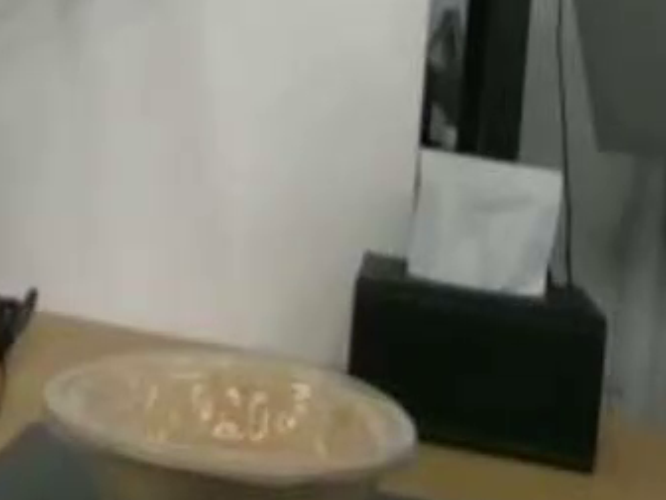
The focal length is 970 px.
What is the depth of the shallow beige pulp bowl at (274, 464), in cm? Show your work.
Actual size ≈ 16.6 cm
Opposite edges: (90, 464), (401, 464)
Apparent size = 401 - 90 = 311 px
Depth = focal length * actual size / apparent size = 970 * 16.6 / 311 = 51.8 cm
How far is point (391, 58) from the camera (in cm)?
94.6
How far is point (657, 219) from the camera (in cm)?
292.3
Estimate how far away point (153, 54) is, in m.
0.99
